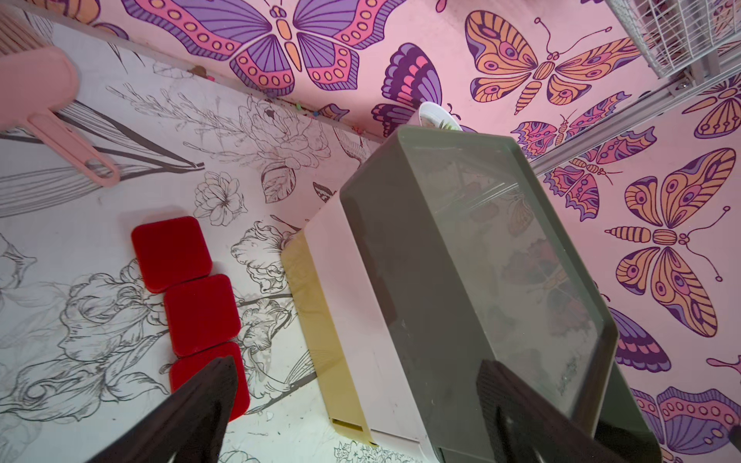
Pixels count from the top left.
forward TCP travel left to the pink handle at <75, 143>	186 mm
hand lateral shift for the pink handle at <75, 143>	263 mm left
